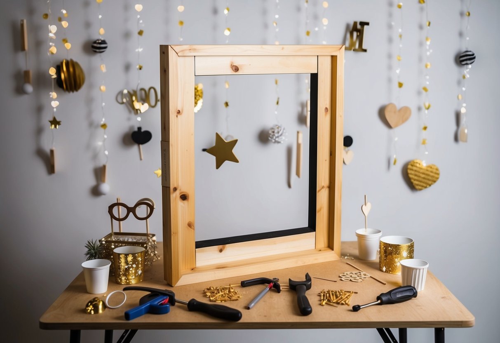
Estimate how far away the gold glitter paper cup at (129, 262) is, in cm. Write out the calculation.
Endpoints: (129, 245), (129, 284)
Actual size ≈ 10.6 cm
Size in pixels = 284 - 245 = 39 px
Focal length ≈ 460 px
Depth = focal length * actual size / size in pixels = 460 * 10.6 / 39 = 125.0 cm
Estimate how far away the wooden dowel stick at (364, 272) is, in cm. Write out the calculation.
Endpoints: (345, 262), (386, 284)
Actual size ≈ 13.0 cm
Size in pixels = sqrt((386 - 345)^2 + (284 - 262)^2) = 47 px
Depth = focal length * actual size / size in pixels = 460 * 13.0 / 47 = 127.2 cm
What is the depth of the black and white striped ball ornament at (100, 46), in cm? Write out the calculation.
Endpoints: (90, 46), (108, 46)
Actual size ≈ 6.5 cm
Size in pixels = 108 - 90 = 18 px
Depth = focal length * actual size / size in pixels = 460 * 6.5 / 18 = 166.1 cm
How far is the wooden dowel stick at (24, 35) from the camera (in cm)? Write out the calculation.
Endpoints: (23, 19), (25, 51)
Actual size ≈ 12.0 cm
Size in pixels = sqrt((25 - 23)^2 + (51 - 19)^2) = 32 px
Depth = focal length * actual size / size in pixels = 460 * 12.0 / 32 = 172.5 cm
